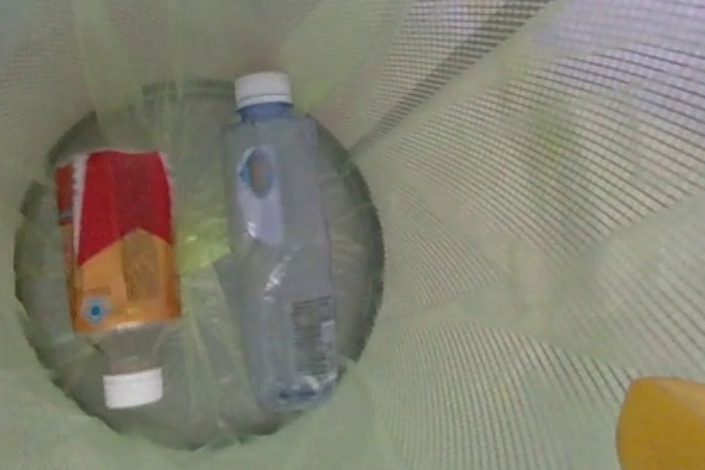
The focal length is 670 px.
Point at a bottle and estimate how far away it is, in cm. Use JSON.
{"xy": [280, 239], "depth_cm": 37.6}
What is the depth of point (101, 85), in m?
0.360
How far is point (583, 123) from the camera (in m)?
0.223
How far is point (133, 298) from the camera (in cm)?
33.7
